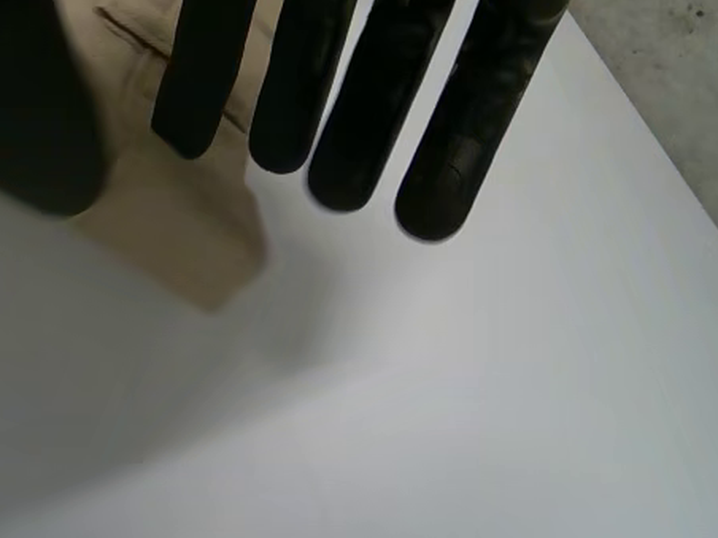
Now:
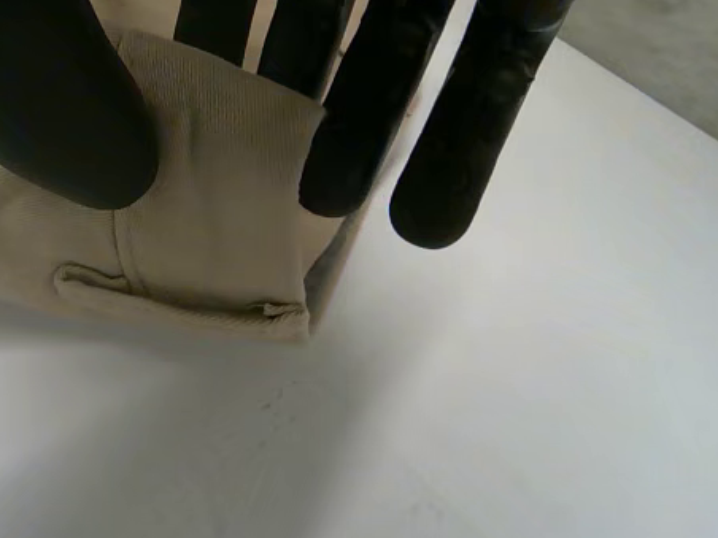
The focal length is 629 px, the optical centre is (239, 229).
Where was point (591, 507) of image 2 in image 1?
[337, 262]
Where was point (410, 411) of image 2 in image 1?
hidden
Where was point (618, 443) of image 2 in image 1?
[401, 248]
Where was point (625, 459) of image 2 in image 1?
[398, 259]
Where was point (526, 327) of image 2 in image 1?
hidden
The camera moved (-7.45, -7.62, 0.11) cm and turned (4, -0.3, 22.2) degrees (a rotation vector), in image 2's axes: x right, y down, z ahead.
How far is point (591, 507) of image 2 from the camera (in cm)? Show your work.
Same point in image 1: (337, 262)
Lens distortion: small
With the camera's turn undone = (337, 262) rotated by (-4, 0.3, -22.2) degrees = (354, 265)
Shift in y = 265 - 507 = -242 px
Pixels from centre = 265 - 229 = 36 px
Depth = (focal length · move down - pixels from centre · move ahead) / shift = (629 · (-7.62) - 36 · 0.11) / (-242) = (-4792.98 - 3.96) / (-242) = -4796.94 / (-242) = 19.8 cm
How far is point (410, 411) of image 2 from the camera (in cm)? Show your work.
Same point in image 1: hidden, so can't triangulate
Depth by eye ≈ 19.8 cm
